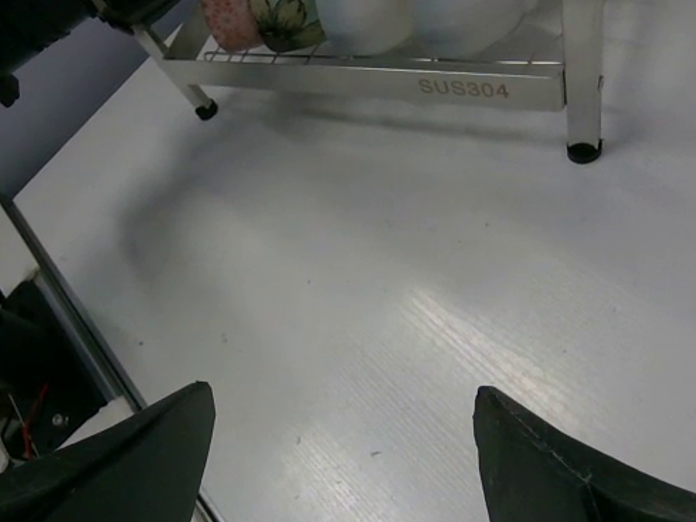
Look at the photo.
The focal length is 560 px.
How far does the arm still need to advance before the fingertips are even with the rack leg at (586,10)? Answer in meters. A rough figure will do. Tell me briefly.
Approx. 0.24 meters.
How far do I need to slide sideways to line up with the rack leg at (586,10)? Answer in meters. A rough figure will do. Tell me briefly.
Something like 0.12 meters to the right.
